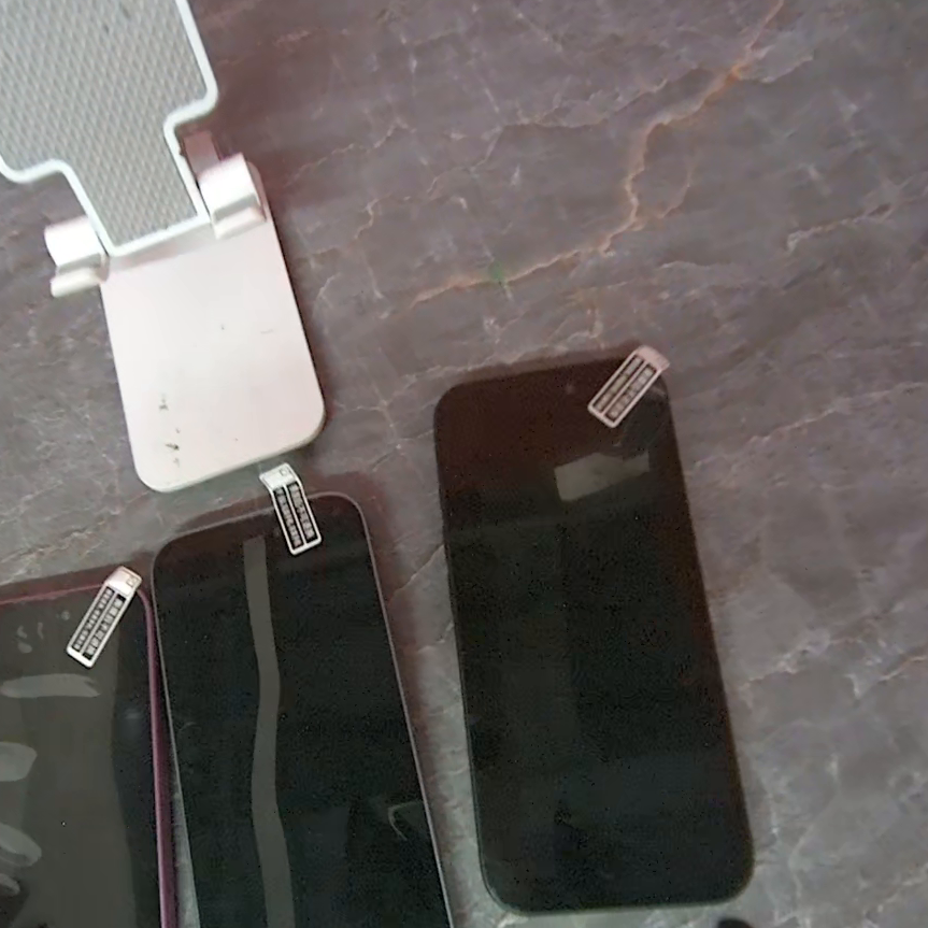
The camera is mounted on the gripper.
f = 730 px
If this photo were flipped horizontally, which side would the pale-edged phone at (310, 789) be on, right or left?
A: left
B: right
B: right

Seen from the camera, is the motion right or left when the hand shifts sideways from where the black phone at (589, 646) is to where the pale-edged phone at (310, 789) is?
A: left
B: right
A: left

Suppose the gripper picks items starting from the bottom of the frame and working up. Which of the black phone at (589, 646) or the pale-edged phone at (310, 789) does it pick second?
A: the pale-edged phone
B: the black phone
B: the black phone

